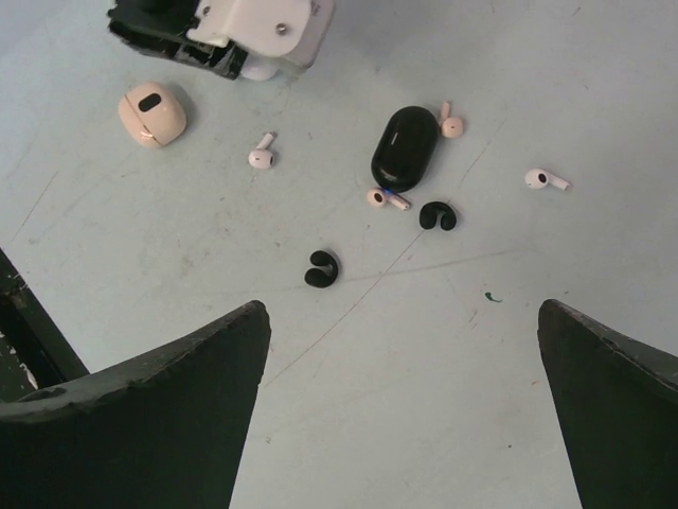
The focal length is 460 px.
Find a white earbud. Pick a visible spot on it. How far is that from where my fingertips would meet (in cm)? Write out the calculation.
Where the fingertips would meet: pixel (400, 310), depth ≈ 14.9 cm
White earbud: pixel (538, 177), depth ≈ 32.1 cm
Forward = object depth - fingertip depth = 32.1 - 14.9 = 17.2 cm
Right of the fingertips ≈ 9.6 cm
Down from the fingertips ≈ -7.2 cm
Total distance = √(forward² + right² + down²) = √(17.2² + 9.6² + (-7.2)²) = 21.0 cm
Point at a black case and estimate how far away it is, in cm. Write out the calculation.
Location: (404, 153)
Edges: (387, 190), (423, 109)
Size in the image = √((423 - 387)² + (190 - 109)²) = 89 px
Physical size ≈ 6.5 cm
Depth = focal length × physical size / size in the image = 460 × 6.5 / 89 = 33.6 cm
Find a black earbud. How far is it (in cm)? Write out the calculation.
Location: (319, 276)
Edges: (318, 288), (328, 252)
Size in the image = √((328 - 318)² + (288 - 252)²) = 37 px
Physical size ≈ 2.7 cm
Depth = focal length × physical size / size in the image = 460 × 2.7 / 37 = 33.6 cm
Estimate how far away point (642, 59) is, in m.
0.347
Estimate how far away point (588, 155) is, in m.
0.335
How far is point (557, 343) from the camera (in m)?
0.129
